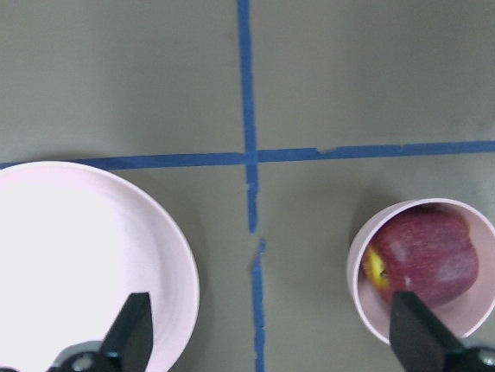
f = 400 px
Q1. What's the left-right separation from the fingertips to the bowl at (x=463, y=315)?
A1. I'd say 6.4 in to the right.

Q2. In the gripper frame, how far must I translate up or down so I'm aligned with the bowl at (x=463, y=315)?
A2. That's 3.2 in down, gripper frame.

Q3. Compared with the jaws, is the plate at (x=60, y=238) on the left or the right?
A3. The plate? left.

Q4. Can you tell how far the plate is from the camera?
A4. Depth: 12.4 in.

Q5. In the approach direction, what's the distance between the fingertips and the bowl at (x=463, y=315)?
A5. The bowl at (x=463, y=315): 6.0 in.

